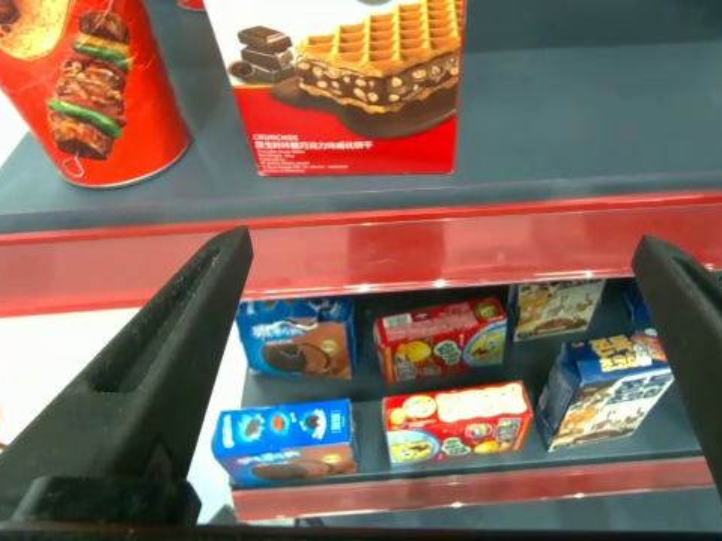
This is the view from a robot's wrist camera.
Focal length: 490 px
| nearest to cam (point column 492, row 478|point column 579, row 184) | Point column 579, row 184 |
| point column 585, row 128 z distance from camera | 24.0 cm |
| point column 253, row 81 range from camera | 19.8 cm |
